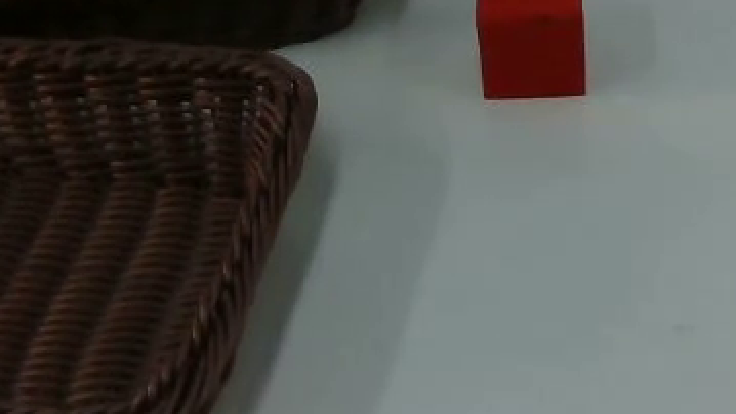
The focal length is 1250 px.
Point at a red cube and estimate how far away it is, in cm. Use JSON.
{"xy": [529, 25], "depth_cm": 55.8}
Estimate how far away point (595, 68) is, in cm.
60.4
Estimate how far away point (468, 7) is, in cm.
64.1
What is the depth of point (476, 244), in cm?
53.5
